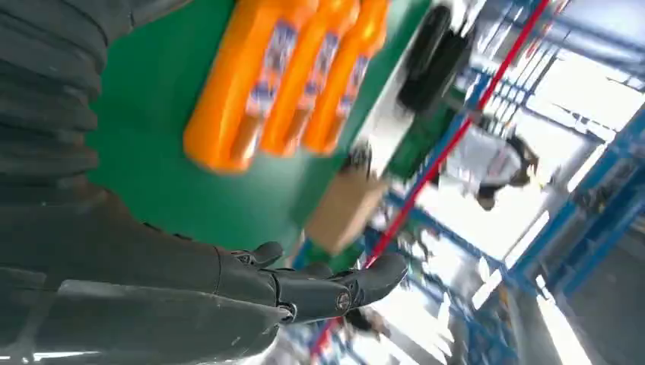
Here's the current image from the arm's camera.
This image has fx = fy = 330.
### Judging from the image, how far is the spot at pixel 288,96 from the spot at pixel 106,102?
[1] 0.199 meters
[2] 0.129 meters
[1] 0.199 meters

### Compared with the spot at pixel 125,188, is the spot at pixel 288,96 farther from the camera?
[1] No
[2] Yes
[2] Yes

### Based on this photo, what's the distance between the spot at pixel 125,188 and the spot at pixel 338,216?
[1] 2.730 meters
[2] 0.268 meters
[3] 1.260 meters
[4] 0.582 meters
[4] 0.582 meters

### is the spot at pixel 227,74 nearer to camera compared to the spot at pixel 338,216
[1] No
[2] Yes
[2] Yes

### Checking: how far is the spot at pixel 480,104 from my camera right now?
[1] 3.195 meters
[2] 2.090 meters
[2] 2.090 meters

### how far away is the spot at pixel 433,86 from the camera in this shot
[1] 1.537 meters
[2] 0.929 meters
[2] 0.929 meters

